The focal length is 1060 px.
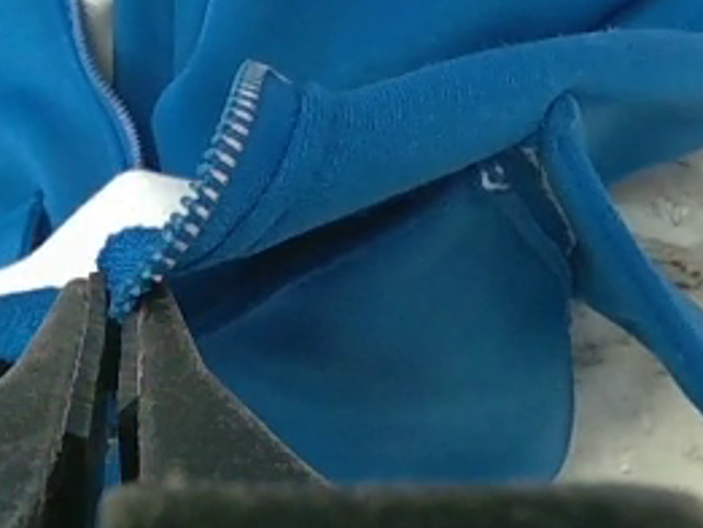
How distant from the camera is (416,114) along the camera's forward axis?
0.173m

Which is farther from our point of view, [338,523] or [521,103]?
[521,103]

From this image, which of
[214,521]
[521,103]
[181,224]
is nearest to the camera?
[214,521]

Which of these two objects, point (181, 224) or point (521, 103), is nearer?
point (181, 224)

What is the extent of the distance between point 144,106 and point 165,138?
0.228ft

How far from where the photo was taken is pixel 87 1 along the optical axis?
38.2cm

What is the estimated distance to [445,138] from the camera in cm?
17.9

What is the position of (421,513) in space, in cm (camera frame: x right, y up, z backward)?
(0.2, -0.8, -3.5)

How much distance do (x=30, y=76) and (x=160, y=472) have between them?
1.103ft

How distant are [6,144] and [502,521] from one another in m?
0.385

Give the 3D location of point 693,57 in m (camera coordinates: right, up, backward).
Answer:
(0.076, 0.047, -0.248)

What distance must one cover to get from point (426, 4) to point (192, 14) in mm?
121

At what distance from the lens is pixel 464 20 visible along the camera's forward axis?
0.292 metres

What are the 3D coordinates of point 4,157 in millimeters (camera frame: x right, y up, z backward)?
(-134, 41, -393)

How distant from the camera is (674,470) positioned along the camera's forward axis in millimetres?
370

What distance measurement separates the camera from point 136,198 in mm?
179

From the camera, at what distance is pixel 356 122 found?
0.160 meters

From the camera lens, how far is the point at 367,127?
162 millimetres

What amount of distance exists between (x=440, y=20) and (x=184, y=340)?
19.3 centimetres

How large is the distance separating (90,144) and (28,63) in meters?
0.042

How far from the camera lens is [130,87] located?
388mm

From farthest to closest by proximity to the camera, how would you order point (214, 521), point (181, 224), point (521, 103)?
point (521, 103), point (181, 224), point (214, 521)
